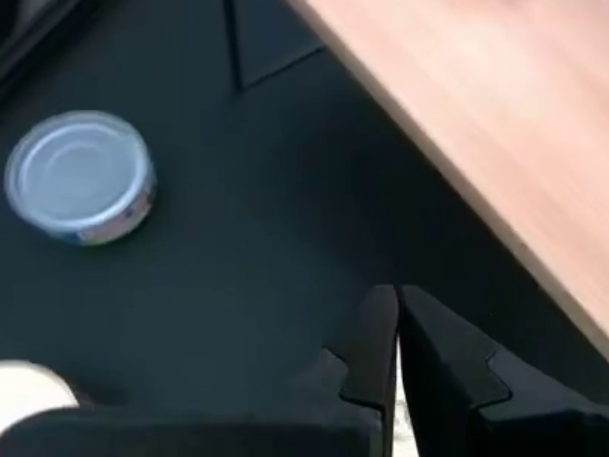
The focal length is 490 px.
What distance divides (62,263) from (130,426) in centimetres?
34.0

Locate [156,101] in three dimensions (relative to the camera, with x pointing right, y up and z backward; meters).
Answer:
(-0.115, 0.100, -0.395)

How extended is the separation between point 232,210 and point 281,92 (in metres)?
0.111

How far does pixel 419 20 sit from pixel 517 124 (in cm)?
7.1

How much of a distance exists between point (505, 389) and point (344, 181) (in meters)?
0.317

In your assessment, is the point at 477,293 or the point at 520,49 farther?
the point at 477,293

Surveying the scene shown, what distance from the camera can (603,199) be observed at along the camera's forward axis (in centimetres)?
20.0

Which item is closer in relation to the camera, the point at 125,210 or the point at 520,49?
the point at 520,49

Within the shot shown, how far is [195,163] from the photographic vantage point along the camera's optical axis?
37.5 centimetres

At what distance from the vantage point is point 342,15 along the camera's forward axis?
0.234 meters

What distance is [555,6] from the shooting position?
0.796 ft

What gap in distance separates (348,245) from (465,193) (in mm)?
152

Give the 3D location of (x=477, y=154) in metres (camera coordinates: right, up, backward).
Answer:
(0.076, 0.032, -0.207)

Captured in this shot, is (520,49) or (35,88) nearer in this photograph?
(520,49)

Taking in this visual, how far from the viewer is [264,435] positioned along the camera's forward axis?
35 millimetres

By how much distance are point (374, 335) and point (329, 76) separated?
14.19 inches

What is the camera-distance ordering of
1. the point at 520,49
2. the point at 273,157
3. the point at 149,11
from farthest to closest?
the point at 149,11 → the point at 273,157 → the point at 520,49

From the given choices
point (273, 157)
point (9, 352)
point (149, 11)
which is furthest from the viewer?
point (149, 11)

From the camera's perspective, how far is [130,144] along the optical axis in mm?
343

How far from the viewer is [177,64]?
0.410 metres

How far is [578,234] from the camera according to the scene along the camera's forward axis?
0.636 feet

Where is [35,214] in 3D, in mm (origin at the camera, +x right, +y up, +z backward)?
(-170, 9, -326)

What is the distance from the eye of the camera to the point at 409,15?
9.29 inches
